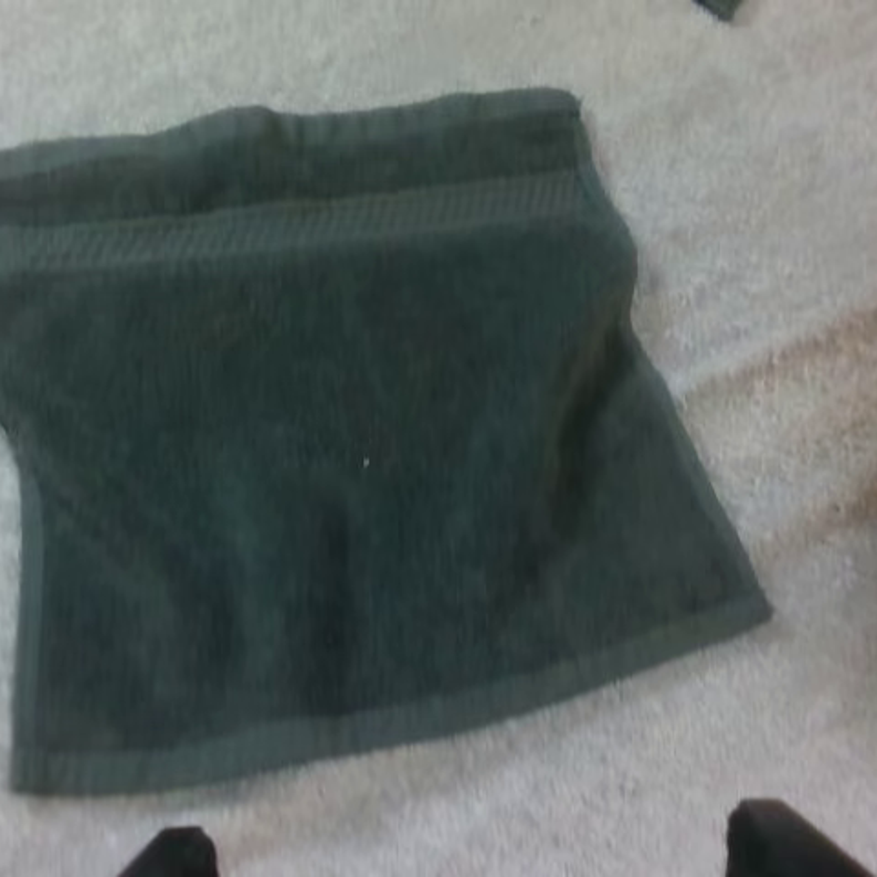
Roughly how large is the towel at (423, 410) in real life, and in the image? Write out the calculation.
Real size ≈ 24.8 cm
Edge pixels: (21, 479), (654, 372)
Size in pixels = sqrt((654 - 21)^2 + (479 - 372)^2) = 642 px
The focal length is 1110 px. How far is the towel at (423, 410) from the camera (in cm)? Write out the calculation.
Distance = focal length * real size / size in pixels = 1110 * 24.8 / 642 = 42.9 cm
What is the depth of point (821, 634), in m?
0.422
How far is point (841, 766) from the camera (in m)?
0.404
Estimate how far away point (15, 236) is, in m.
0.441
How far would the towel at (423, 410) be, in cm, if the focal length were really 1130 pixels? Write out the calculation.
Distance = focal length * real size / size in pixels = 1130 * 24.8 / 642 = 43.7 cm
